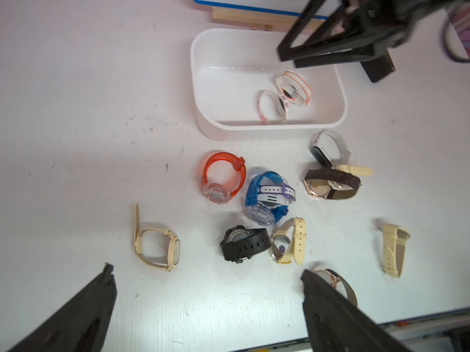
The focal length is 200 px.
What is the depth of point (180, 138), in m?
0.315
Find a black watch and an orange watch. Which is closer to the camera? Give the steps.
Black watch: pixel (243, 242), depth ≈ 23.6 cm
Orange watch: pixel (213, 191), depth ≈ 27.1 cm
Comparison: 23.6 < 27.1
Closer to the camera: black watch
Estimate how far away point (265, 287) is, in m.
0.280
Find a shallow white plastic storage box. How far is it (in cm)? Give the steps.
Pixel: (237, 66)
Opposite edges: (193, 85), (340, 80)
Size in pixels = √((340 - 193)² + (85 - 80)²) = 147 px
True size ≈ 24.3 cm
Depth = focal length × true size / size in pixels = 200 × 24.3 / 147 = 33.1 cm
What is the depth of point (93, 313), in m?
0.079
